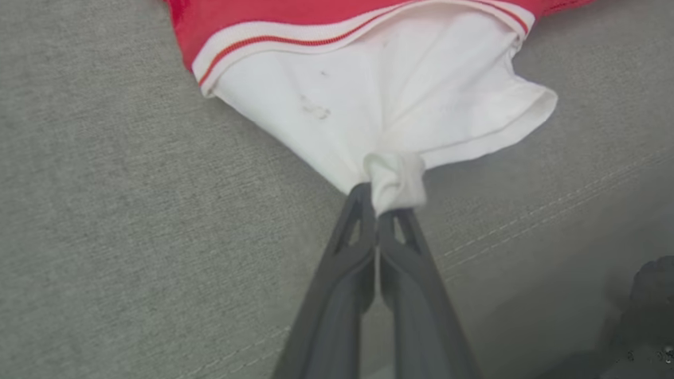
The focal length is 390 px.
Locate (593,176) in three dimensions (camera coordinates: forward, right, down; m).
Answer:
(0.195, 0.140, -0.007)

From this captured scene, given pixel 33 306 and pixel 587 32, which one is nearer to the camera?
pixel 33 306

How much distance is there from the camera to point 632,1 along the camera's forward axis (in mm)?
225

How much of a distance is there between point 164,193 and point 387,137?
96 millimetres

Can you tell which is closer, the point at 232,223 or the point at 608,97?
the point at 232,223

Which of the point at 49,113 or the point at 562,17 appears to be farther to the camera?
the point at 562,17

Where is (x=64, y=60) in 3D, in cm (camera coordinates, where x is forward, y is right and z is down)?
(18.5, -12.2, -5.9)

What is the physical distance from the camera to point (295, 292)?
0.166 m

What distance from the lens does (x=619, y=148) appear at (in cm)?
19.8

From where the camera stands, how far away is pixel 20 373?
0.154m

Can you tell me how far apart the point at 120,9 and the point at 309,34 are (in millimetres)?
100

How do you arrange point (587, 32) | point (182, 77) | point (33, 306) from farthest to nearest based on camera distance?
point (587, 32), point (182, 77), point (33, 306)

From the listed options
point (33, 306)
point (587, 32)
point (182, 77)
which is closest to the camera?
point (33, 306)

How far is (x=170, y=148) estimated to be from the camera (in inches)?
6.94

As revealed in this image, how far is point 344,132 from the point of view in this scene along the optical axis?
0.146m

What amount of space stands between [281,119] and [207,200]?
5.0cm

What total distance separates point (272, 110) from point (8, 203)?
11.2 cm

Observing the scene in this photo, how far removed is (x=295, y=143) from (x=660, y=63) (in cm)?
23.6

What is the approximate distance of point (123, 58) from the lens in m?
0.186

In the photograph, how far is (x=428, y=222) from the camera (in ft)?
0.586

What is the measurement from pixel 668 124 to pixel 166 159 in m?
0.275

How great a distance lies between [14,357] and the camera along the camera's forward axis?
0.507 ft

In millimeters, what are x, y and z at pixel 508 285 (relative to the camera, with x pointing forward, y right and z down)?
(192, 87, 49)
